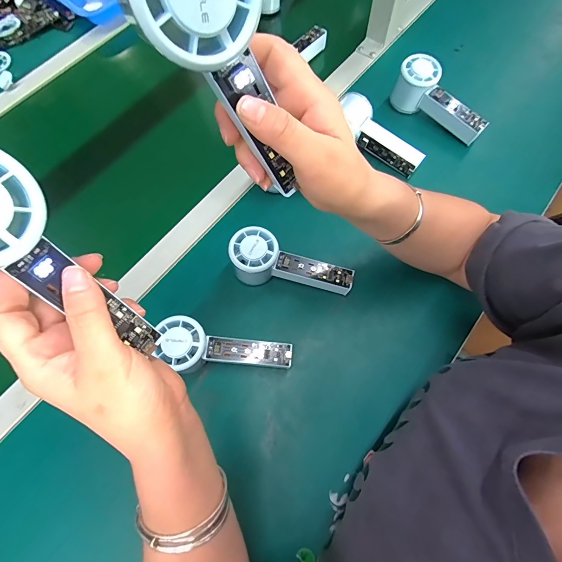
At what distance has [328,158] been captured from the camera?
193 millimetres

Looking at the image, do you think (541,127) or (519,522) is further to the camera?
(541,127)

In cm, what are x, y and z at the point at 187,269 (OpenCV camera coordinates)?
(-11.4, -1.4, 39.8)

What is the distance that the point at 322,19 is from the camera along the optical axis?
0.63 m

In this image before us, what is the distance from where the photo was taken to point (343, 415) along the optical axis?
14.60 inches

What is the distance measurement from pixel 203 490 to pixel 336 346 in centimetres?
21.5

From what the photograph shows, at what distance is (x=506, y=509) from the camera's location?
0.608ft

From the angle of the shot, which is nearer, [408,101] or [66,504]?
[66,504]

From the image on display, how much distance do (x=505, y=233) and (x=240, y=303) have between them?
0.29 m

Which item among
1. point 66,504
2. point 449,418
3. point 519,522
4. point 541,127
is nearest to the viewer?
point 519,522

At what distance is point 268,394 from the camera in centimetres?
38.1

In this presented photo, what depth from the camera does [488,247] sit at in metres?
0.31

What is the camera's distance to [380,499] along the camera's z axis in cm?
23.7

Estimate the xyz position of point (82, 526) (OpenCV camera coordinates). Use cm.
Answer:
(-22.5, 27.9, 36.9)

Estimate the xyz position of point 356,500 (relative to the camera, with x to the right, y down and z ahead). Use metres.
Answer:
(0.060, 0.175, 0.259)

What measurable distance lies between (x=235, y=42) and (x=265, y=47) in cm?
4.5

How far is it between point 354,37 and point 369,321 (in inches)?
20.56

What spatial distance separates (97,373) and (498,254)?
1.074 ft

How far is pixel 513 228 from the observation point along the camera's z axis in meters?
0.30

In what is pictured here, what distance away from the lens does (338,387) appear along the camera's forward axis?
1.246 ft

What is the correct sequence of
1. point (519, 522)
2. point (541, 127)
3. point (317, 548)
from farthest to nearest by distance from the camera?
point (541, 127) → point (317, 548) → point (519, 522)

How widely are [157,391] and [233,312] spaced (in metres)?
0.20

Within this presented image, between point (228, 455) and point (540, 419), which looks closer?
point (540, 419)
